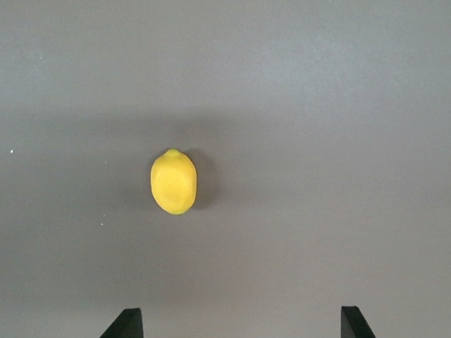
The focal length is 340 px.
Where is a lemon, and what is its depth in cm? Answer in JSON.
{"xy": [173, 172], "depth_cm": 43.6}
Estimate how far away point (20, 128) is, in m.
0.467
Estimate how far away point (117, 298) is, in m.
0.546
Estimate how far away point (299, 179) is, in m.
0.500
